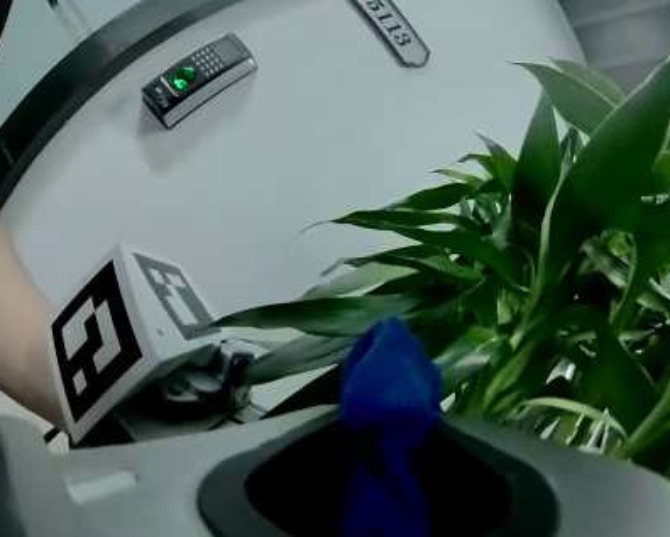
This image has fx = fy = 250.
(1) distance from camera to the spot at (164, 192)?
Solution: 15.2 inches from the camera.
(2) I'd like the distance from the camera to the blue cloth.
Solution: 2.9 inches or so.
(3) Does this frame include the keypad? Reply YES or NO.
Solution: YES
